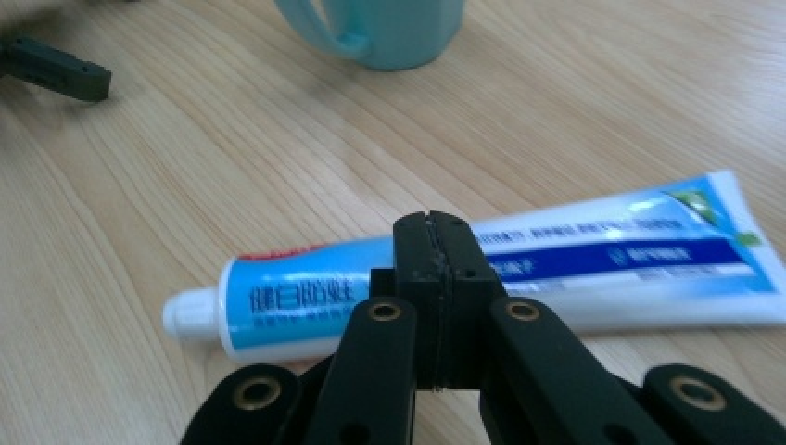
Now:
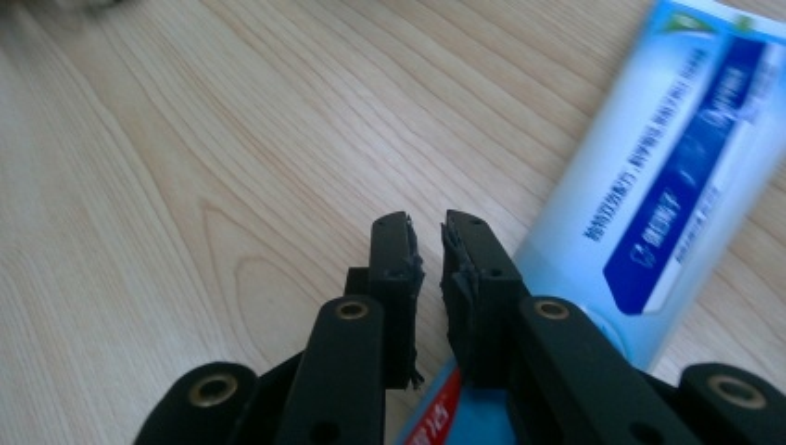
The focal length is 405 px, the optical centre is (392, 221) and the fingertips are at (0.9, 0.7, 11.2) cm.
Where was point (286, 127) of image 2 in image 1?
[251, 223]
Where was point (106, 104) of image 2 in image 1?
[83, 200]
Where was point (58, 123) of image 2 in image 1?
[35, 217]
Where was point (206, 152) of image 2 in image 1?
[178, 247]
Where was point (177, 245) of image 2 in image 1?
[148, 336]
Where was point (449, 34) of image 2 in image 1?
[393, 141]
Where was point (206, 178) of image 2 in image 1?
[178, 272]
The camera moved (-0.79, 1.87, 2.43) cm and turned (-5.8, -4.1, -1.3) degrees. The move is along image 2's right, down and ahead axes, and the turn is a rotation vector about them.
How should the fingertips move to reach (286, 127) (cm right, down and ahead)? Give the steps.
Match in image 1: (251, 223)
Lens distortion: small
With the camera's turn undone = (251, 223) rotated by (5.8, 4.1, 1.3) degrees = (283, 179)
Parallax in y = 179 - 127 = 52 px
Pixels from centre = 179 - 221 = -42 px
Depth = (focal length * move down - pixels from centre * move ahead) / parallax = (405 * 1.87 - (-42) * 2.43) / 52 = (757.35 - (-102.06)) / 52 = 859.41 / 52 = 16.5 cm
Right of the camera = (x - centre x) * depth / focal length = (286 - 392) * 16.5 / 405 = -4.3 cm
Down from the camera = (y - centre y) * depth / focal length = (127 - 221) * 16.5 / 405 = -3.8 cm
From the fingertips = (right, down, depth) - fingertips = (-4.3, -3.8, 16.5) - (0.9, 0.7, 11.2) = (-5.2, -4.5, 5.3) cm
Would the fingertips close on that exact spot? no
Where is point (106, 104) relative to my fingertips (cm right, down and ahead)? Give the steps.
Match in image 1: (83, 200)
Lens distortion: small
With the camera's turn undone = (83, 200) rotated by (5.8, 4.1, 1.3) degrees = (125, 154)
Parallax in y = 154 - 104 = 50 px
Pixels from centre = 154 - 221 = -67 px
Depth = (focal length * move down - pixels from centre * move ahead) / parallax = (405 * 1.87 - (-67) * 2.43) / 50 = (757.35 - (-162.81)) / 50 = 920.16 / 50 = 18.4 cm
Right of the camera ≈ -13.2 cm
Down from the camera ≈ -5.4 cm
From the fingertips = (right, down, depth) - fingertips = (-13.2, -5.4, 18.4) - (0.9, 0.7, 11.2) = (-14.1, -6.1, 7.2) cm
Would the fingertips close on that exact spot? no
